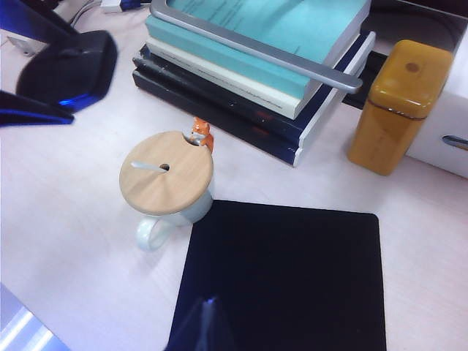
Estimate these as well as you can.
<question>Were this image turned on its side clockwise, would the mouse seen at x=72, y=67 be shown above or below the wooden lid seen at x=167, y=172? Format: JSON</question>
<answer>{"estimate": "above"}</answer>
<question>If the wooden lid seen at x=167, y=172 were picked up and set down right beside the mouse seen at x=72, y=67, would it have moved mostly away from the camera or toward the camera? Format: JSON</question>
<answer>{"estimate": "toward the camera"}</answer>
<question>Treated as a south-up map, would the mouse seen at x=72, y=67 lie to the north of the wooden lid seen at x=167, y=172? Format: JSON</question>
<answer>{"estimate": "no"}</answer>
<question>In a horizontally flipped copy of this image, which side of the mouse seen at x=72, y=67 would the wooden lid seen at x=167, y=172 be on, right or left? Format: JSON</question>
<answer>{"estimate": "left"}</answer>
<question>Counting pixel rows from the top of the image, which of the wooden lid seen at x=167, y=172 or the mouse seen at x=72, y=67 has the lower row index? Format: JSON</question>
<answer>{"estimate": "the mouse"}</answer>
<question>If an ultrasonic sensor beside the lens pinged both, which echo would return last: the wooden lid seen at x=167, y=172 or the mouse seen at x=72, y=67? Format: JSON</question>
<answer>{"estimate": "the wooden lid"}</answer>
